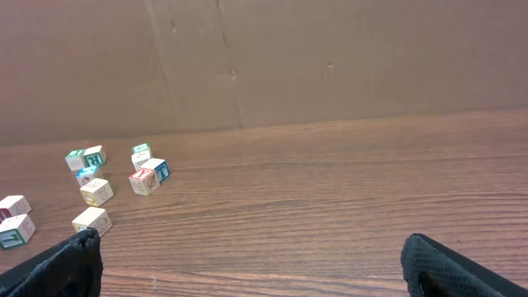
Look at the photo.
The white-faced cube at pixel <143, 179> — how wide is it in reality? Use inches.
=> 1.4in
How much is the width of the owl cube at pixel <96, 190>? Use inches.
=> 1.7in
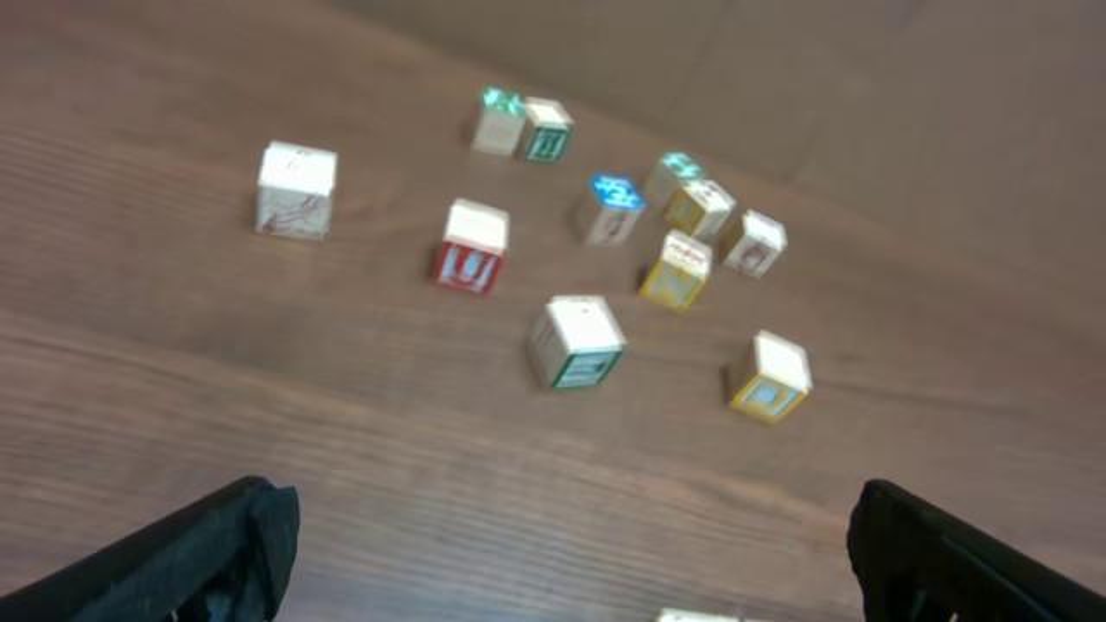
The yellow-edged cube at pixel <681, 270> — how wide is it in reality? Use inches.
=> 1.2in
